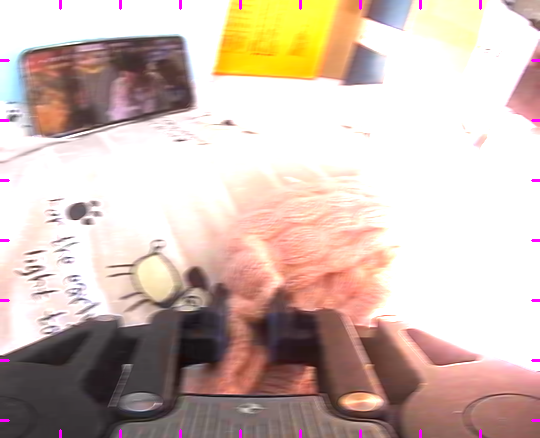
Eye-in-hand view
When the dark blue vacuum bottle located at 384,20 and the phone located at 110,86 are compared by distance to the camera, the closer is the phone.
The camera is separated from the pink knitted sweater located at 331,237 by 171 mm.
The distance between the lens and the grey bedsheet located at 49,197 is 173 mm.
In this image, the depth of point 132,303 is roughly 149 mm.
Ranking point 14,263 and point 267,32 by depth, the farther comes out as point 267,32.
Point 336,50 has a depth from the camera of 510 mm.
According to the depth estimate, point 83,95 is 248 mm from the camera.
